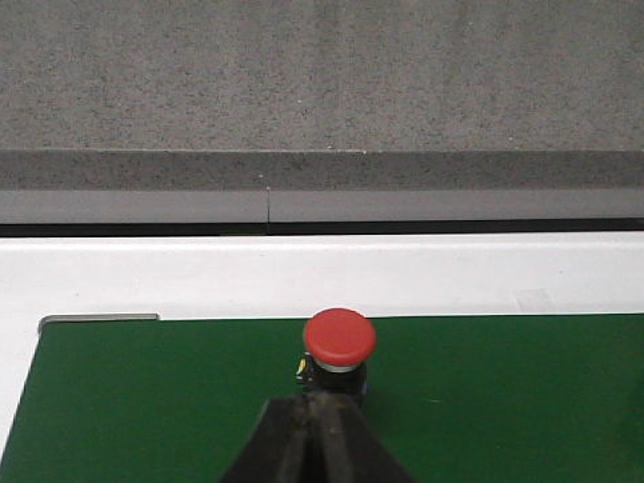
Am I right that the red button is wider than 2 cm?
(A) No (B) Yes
B
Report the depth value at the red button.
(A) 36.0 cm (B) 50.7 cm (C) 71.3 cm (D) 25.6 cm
A
